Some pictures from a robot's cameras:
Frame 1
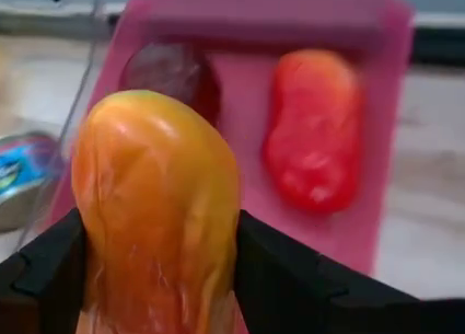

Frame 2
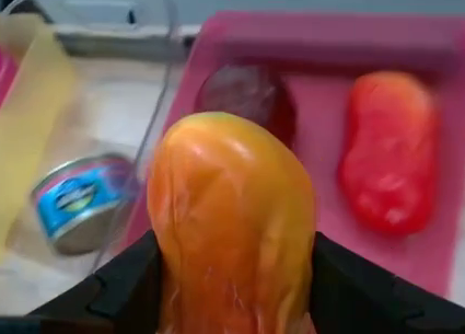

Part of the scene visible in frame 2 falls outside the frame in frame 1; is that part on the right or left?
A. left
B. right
A. left
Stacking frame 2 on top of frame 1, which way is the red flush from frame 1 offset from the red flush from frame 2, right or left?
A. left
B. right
A. left
